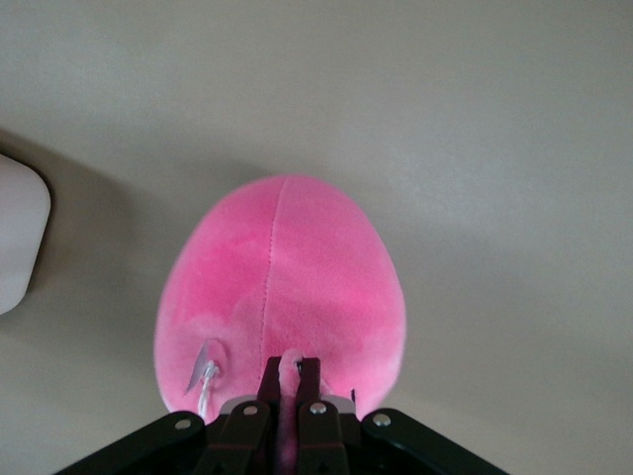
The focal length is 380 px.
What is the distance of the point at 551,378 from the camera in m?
0.429

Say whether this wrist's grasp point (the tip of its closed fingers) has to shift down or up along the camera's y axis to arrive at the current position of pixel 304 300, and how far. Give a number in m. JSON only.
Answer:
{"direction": "up", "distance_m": 0.031}

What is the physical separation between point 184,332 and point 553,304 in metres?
0.396

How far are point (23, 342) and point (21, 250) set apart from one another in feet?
0.466

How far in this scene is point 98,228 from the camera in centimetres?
46.2

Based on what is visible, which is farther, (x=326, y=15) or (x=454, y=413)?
(x=454, y=413)

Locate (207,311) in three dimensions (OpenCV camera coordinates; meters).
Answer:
(-0.055, 0.036, 0.189)

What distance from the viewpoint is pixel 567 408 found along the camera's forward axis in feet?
1.419

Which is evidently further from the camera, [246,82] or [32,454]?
[32,454]

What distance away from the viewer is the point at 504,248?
41.3 cm

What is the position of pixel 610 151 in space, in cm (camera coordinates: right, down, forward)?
(29.7, -8.9, 38.6)

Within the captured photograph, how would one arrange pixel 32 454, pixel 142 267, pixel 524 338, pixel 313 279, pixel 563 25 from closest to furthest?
pixel 313 279, pixel 563 25, pixel 524 338, pixel 142 267, pixel 32 454

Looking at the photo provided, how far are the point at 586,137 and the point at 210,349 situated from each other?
41.4 centimetres

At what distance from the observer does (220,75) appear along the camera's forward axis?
417mm

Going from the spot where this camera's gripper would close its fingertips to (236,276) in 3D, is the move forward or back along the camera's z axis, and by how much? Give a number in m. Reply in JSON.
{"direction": "forward", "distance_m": 0.028}

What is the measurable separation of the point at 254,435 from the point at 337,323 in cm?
8.0

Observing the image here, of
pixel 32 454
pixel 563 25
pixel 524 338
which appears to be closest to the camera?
pixel 563 25

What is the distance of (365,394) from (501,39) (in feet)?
1.247

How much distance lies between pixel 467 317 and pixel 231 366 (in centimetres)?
33.1

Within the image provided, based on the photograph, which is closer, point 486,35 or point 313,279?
point 313,279

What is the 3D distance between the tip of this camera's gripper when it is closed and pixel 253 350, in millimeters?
22

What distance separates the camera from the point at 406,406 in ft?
1.491

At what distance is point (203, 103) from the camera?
42.4cm

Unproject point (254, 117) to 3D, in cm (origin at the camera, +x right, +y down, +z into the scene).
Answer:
(-7.1, -13.4, 42.0)

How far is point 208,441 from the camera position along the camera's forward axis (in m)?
0.108

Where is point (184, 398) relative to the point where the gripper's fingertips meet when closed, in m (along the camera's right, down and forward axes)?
(-0.053, 0.016, 0.018)

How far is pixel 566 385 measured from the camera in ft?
1.406
